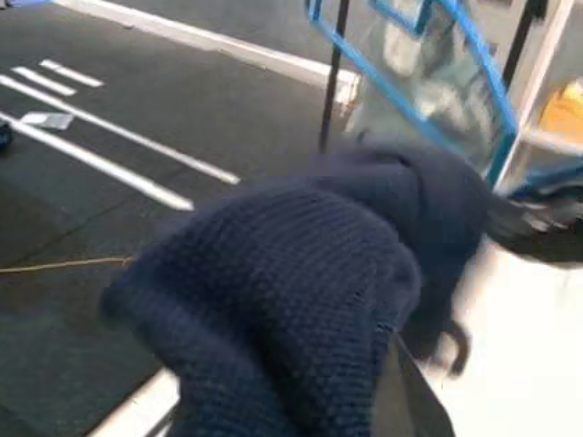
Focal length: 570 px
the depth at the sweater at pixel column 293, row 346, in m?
0.064
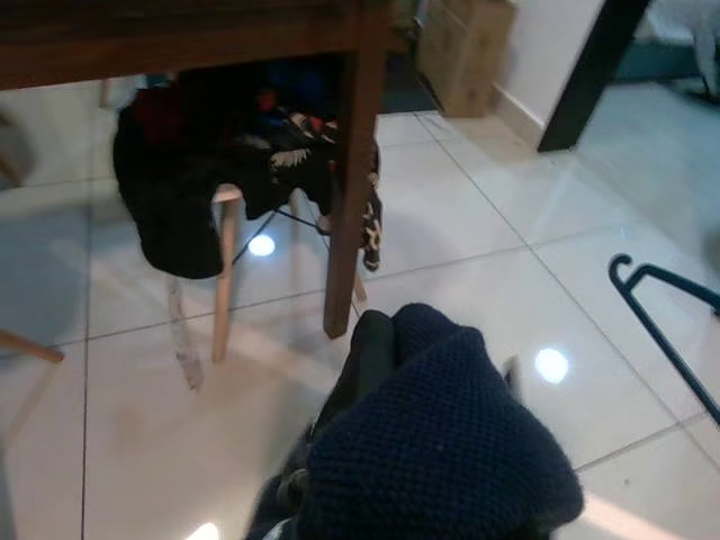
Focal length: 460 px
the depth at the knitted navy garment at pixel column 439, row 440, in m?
0.074
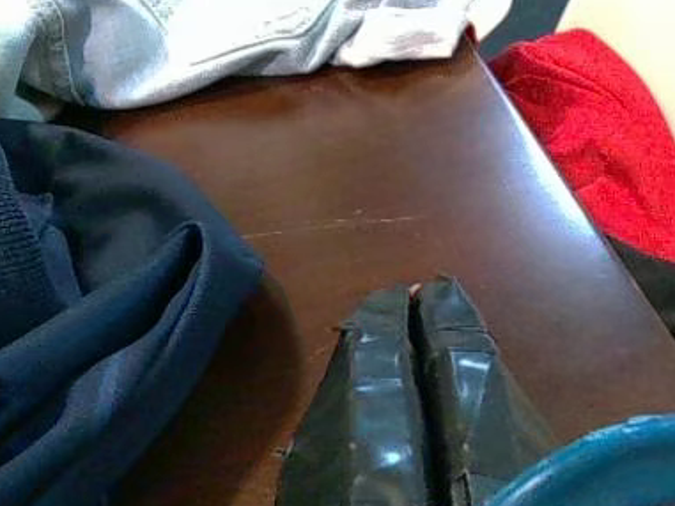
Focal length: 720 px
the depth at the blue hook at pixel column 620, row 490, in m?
0.059
